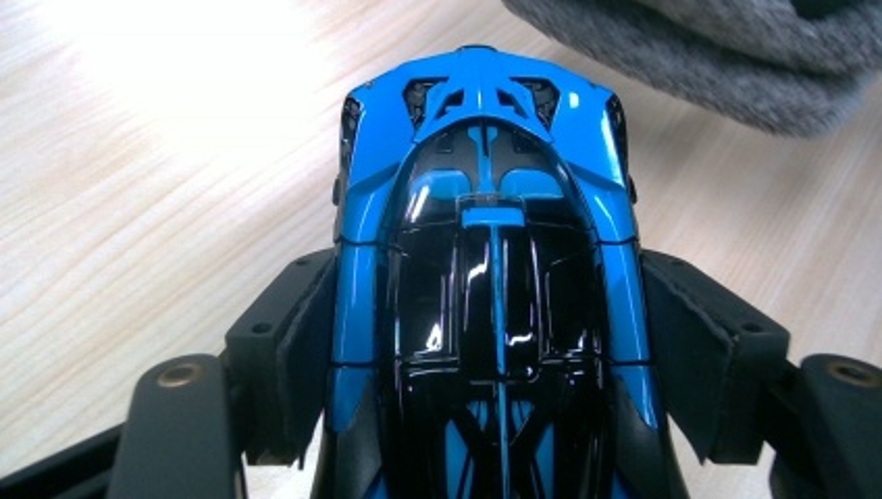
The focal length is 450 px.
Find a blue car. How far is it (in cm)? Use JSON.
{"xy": [494, 402], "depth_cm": 6.5}
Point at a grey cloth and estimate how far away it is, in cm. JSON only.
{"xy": [770, 61], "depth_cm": 15.4}
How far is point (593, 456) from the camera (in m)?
0.068
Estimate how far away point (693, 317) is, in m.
0.068
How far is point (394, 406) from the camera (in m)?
0.068
